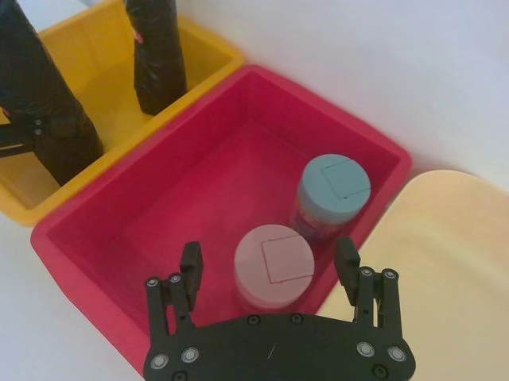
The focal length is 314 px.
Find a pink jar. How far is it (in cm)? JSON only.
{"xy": [274, 265], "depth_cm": 19.0}
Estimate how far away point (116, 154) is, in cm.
23.8
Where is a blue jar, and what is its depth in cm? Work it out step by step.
Pixel: (334, 186)
Endpoints: (302, 176), (353, 218)
Apparent size = √((353 - 302)² + (218 - 176)²) = 66 px
Physical size ≈ 4.6 cm
Depth = focal length · physical size / apparent size = 314 · 4.6 / 66 = 21.9 cm
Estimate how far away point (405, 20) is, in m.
0.206
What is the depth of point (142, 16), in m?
0.255
